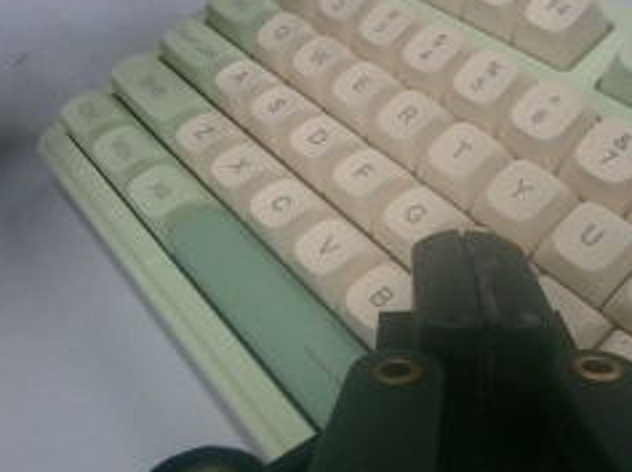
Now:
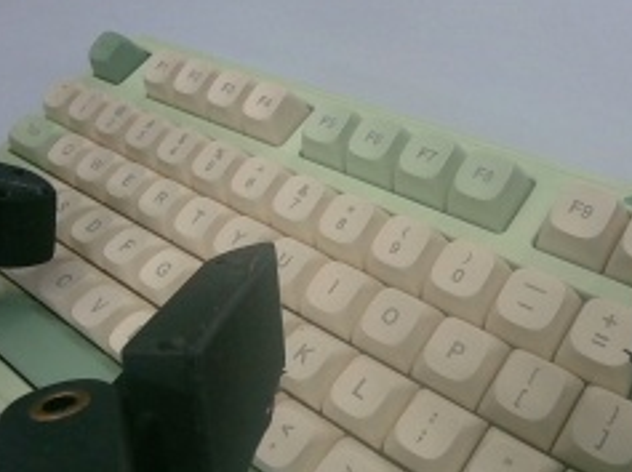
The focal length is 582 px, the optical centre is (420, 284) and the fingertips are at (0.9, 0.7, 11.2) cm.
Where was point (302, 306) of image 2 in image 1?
[614, 304]
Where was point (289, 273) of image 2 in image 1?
[601, 254]
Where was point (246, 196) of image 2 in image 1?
[533, 134]
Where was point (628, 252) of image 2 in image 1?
out of view
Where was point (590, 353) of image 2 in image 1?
out of view
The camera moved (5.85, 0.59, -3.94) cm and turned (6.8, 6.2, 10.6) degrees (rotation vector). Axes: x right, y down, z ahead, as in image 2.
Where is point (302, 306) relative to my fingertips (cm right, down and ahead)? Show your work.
Match in image 1: (614, 304)
Lens distortion: small
Corrected for the turn = (614, 304) rotated by (-6.8, -6.2, -10.6) degrees = (554, 342)
Parallax in x = 554 - 302 = 252 px
Pixels from centre = 554 - 420 = 134 px
Depth = (focal length * move right - pixels from centre * move ahead) / parallax = (582 * 5.85 - 134 * (-3.94)) / 252 = (3404.7 - (-527.96)) / 252 = 3932.66 / 252 = 15.6 cm
Right of the camera = (x - centre x) * depth / focal length = (302 - 420) * 15.6 / 582 = -3.2 cm
Down from the camera = (y - centre y) * depth / focal length = (306 - 284) * 15.6 / 582 = 0.6 cm
Offset = (right, down, depth) - fingertips = (-3.2, 0.6, 15.6) - (0.9, 0.7, 11.2) = (-4.1, -0.1, 4.4) cm
Between the fingers? no
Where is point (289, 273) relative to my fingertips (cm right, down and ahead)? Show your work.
Match in image 1: (601, 254)
Lens distortion: small
Corrected for the turn = (601, 254) rotated by (-6.8, -6.2, -10.6) degrees = (532, 297)
Parallax in x = 532 - 289 = 243 px
Pixels from centre = 532 - 420 = 112 px
Depth = (focal length * move right - pixels from centre * move ahead) / parallax = (582 * 5.85 - 112 * (-3.94)) / 243 = (3404.7 - (-441.28)) / 243 = 3845.98 / 243 = 15.8 cm
Right of the camera = (x - centre x) * depth / focal length = (289 - 420) * 15.8 / 582 = -3.6 cm
Down from the camera = (y - centre y) * depth / focal length = (273 - 284) * 15.8 / 582 = -0.3 cm
Offset = (right, down, depth) - fingertips = (-3.6, -0.3, 15.8) - (0.9, 0.7, 11.2) = (-4.5, -1.0, 4.6) cm
Between the fingers? no
